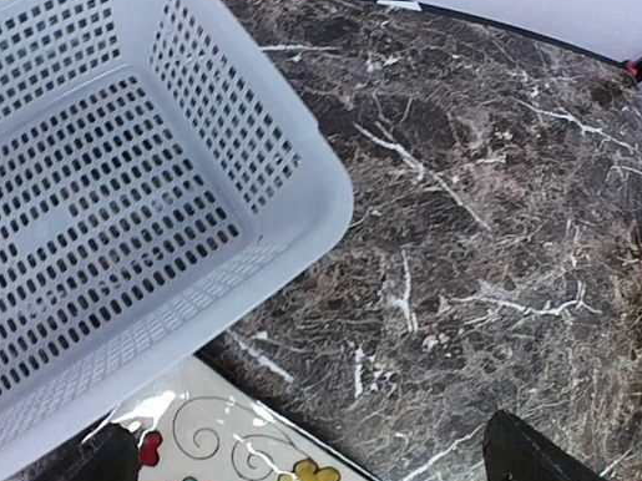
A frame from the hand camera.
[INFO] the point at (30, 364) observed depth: 246 millimeters
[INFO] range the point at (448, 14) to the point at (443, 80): 128 millimeters
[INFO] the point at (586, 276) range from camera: 439 millimeters
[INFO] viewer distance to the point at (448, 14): 484 millimeters
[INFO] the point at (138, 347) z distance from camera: 207 millimeters
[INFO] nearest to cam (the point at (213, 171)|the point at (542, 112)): The point at (213, 171)
